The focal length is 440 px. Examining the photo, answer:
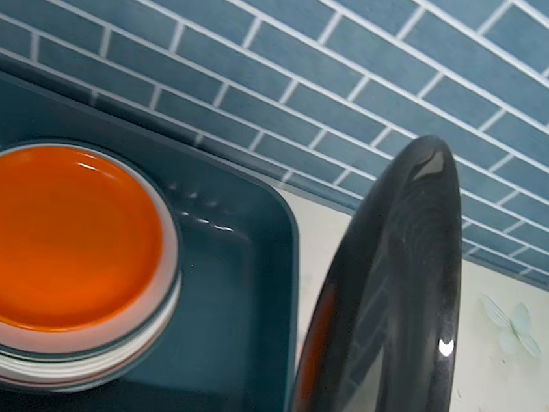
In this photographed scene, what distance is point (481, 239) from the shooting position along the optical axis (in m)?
0.682

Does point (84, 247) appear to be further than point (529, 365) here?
No

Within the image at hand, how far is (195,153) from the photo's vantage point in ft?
1.386

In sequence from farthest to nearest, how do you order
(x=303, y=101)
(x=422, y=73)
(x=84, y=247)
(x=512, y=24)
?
(x=303, y=101) → (x=422, y=73) → (x=512, y=24) → (x=84, y=247)

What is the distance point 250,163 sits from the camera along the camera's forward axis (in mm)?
567

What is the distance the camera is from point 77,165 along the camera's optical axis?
1.233ft

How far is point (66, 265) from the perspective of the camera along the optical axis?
33.2 centimetres

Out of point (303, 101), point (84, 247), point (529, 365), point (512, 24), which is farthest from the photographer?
point (529, 365)

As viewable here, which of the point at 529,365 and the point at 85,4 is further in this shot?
the point at 529,365

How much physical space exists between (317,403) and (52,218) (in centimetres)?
32.6

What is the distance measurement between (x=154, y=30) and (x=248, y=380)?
32.3cm

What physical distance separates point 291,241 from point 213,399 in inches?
5.90

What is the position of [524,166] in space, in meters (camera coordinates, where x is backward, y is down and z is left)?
(-0.551, -0.045, -0.320)

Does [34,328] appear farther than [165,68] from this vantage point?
No

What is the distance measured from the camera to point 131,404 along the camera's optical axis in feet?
1.161

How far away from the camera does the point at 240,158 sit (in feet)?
1.844

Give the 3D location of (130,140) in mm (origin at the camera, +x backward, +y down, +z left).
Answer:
(-410, -55, 134)

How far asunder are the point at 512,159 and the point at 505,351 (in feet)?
0.836

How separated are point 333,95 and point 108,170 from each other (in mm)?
244

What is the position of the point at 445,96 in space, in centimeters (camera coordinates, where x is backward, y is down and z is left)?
(-47.3, -11.0, -18.6)

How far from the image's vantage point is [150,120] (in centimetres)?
52.0

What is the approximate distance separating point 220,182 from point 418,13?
0.786ft

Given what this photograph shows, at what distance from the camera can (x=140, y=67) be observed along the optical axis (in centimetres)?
46.3
